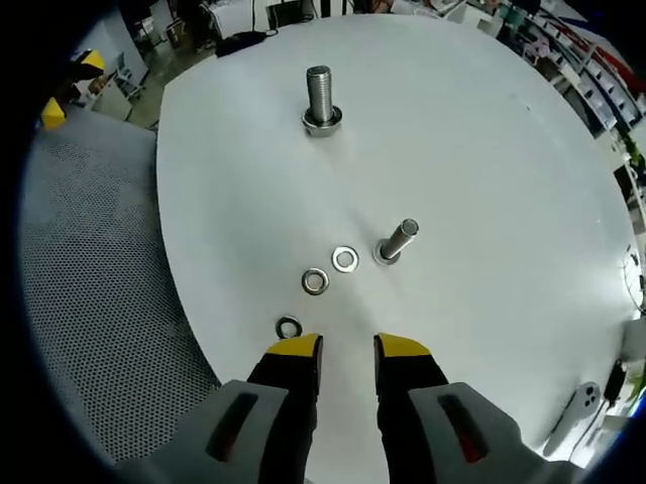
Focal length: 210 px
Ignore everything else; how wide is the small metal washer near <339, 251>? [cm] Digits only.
1.9
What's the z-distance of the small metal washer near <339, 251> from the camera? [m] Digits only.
0.156
